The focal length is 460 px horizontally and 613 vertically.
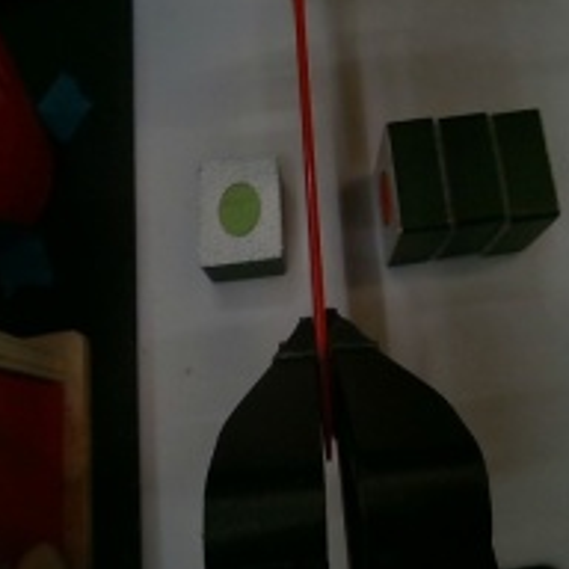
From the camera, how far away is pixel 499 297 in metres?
0.19

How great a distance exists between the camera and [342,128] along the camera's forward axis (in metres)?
0.21

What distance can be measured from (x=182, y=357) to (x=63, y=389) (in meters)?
0.05

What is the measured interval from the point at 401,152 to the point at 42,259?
6.39 inches

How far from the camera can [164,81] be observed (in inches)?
8.70

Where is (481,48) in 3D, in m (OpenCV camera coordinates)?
(0.094, -0.084, 0.210)

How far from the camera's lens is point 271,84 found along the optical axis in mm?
215

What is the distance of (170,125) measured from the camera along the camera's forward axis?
0.708ft

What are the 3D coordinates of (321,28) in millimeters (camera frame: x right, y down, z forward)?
(18, -95, 223)

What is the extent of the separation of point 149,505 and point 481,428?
0.14 meters

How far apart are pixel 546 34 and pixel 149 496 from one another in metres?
0.23

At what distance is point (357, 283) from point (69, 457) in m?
0.13

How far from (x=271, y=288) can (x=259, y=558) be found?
12.9 cm

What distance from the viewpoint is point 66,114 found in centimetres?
22.7

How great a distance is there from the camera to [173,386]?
0.19 meters

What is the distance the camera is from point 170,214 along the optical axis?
0.681ft

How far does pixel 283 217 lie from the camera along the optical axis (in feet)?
0.63

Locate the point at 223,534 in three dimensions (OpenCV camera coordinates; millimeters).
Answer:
(-9, 29, 72)
